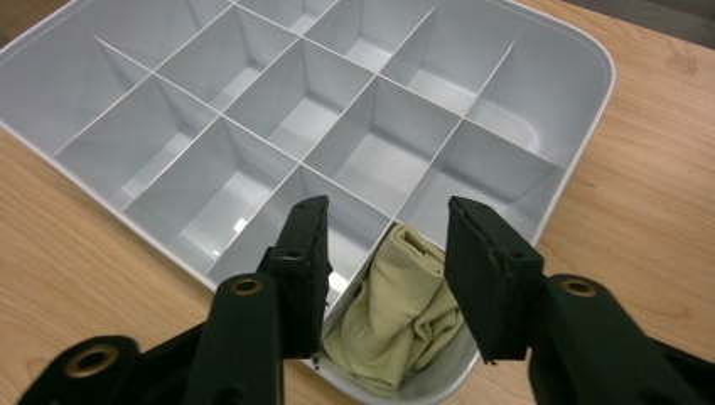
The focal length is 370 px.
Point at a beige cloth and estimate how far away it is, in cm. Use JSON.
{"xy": [403, 319], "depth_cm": 18.2}
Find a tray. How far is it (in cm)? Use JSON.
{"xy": [403, 93], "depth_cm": 23.1}
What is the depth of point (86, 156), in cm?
22.9
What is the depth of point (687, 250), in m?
0.24
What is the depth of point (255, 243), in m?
0.21
